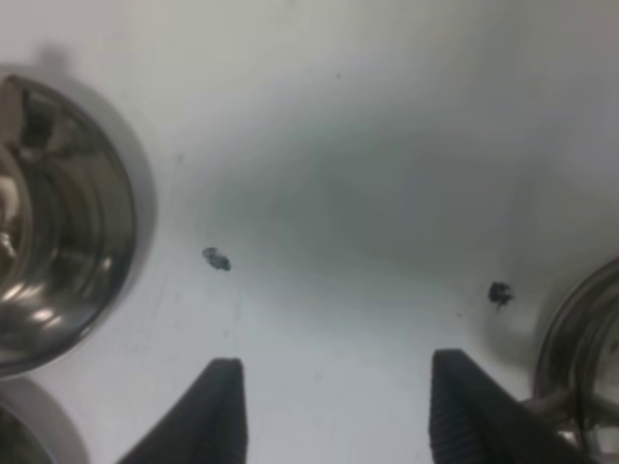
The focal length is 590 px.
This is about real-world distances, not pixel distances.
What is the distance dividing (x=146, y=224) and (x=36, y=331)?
0.149 feet

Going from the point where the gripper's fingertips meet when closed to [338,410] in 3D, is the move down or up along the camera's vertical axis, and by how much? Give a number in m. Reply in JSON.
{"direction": "down", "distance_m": 0.027}

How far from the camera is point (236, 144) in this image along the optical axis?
0.193 metres

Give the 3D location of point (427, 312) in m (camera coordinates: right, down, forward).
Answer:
(0.037, 0.026, 0.192)

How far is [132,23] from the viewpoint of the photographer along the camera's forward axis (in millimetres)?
194

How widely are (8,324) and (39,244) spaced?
2.7 centimetres

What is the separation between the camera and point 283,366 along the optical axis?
19.0cm

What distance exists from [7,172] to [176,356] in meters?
0.075

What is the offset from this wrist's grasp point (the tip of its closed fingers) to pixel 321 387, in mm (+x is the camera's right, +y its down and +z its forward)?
(1, 20, 70)

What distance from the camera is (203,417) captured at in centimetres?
9.2

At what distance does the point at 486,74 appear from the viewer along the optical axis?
7.71 inches

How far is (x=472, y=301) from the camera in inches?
7.56

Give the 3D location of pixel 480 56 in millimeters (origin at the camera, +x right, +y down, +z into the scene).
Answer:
(55, -58, 196)

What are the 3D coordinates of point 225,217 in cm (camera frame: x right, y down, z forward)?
(-2.8, -0.5, 19.2)

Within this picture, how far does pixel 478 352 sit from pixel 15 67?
0.175 m

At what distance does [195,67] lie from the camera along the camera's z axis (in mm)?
194

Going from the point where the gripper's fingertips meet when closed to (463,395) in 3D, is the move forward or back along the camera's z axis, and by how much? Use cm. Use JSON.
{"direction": "back", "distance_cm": 2.5}

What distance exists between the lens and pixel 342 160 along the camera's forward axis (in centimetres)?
19.3

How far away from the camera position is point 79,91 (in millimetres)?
192

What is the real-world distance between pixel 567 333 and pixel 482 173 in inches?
2.27

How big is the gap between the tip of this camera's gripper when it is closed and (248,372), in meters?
0.075
